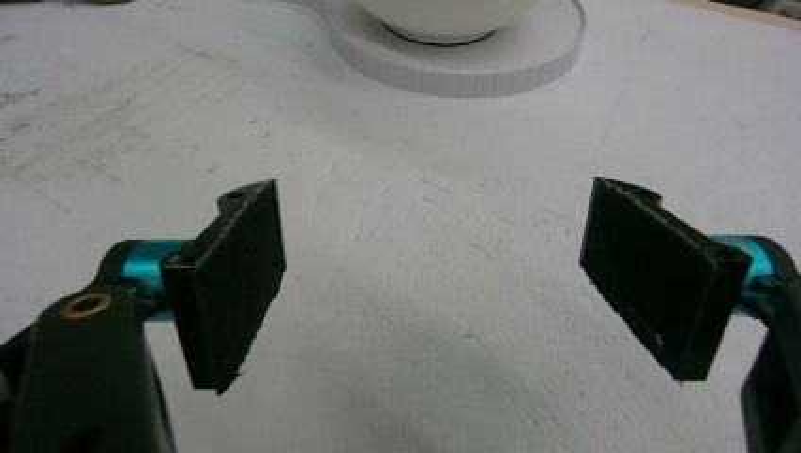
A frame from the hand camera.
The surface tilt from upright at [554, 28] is 89°.
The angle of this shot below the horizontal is 52°.
